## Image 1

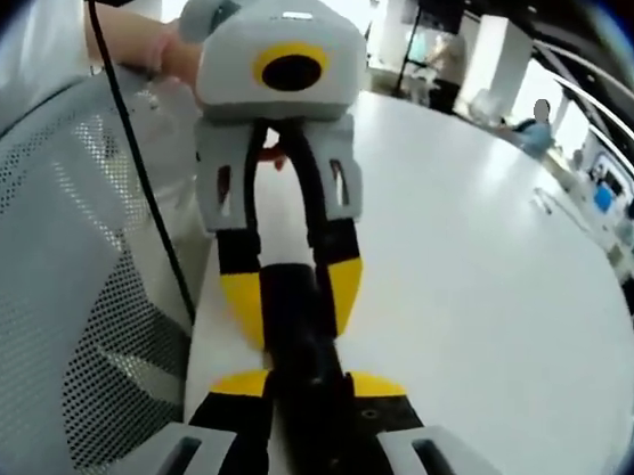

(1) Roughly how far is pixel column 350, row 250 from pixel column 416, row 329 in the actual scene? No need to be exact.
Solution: The distance is about 3 inches.
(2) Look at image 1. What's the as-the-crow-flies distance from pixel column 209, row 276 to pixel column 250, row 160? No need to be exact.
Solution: Close to 3 inches.
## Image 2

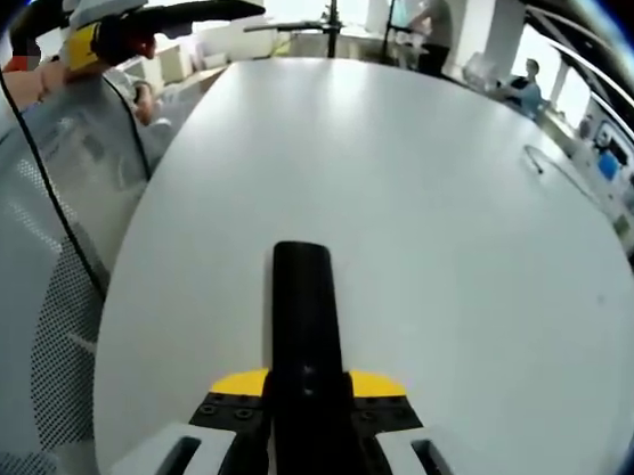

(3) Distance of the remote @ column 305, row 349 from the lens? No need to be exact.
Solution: Estimated at 4 inches.
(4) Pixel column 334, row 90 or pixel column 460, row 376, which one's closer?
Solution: pixel column 460, row 376
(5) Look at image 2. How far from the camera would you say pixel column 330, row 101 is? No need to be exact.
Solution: I'd say 13 inches.
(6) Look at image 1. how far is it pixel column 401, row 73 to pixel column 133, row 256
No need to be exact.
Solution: About 80 inches apart.
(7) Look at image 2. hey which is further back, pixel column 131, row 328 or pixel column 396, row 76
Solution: That's pixel column 396, row 76.
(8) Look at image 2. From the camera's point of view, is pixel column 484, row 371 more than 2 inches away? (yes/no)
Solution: Yes
